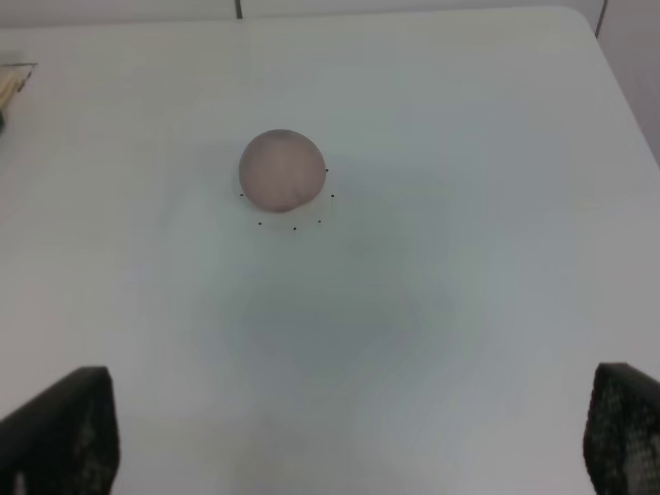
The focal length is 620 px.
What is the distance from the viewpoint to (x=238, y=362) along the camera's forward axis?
423 millimetres

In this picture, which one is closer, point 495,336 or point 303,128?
point 495,336

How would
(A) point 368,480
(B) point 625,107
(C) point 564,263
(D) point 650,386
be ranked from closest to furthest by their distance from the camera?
(D) point 650,386 → (A) point 368,480 → (C) point 564,263 → (B) point 625,107

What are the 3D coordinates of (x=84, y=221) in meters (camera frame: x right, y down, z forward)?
(-0.201, -0.025, 0.517)

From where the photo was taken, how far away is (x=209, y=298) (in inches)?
18.06

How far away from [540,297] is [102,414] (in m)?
0.384

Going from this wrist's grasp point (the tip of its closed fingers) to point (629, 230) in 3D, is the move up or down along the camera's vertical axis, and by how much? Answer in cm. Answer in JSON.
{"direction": "up", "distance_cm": 4.7}

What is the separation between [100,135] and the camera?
0.590 m

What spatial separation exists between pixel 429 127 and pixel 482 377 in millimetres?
257

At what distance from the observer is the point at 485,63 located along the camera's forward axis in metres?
0.630

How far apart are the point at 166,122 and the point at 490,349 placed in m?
0.370

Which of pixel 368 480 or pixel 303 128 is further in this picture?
pixel 303 128

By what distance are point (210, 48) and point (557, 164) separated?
381mm

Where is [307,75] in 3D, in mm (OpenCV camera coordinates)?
(-20, -179, 634)

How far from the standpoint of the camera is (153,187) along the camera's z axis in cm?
54.0

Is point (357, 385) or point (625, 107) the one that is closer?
point (357, 385)

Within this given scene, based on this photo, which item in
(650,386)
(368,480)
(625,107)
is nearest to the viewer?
(650,386)

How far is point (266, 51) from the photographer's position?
2.191 ft

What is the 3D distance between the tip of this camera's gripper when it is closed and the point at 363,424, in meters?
0.281

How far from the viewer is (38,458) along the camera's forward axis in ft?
0.294

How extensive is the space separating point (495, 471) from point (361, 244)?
192 millimetres

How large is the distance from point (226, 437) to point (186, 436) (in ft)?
0.084

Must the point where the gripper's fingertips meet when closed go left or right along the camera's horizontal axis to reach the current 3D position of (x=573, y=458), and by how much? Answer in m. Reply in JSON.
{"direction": "right", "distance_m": 0.140}

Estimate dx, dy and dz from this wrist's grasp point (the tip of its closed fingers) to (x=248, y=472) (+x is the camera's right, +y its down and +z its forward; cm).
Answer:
(-5.2, 10.2, 25.4)

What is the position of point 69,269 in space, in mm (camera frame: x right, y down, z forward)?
(-199, 14, 484)

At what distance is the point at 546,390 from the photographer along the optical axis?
0.398m

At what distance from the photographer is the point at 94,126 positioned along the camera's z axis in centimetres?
59.9
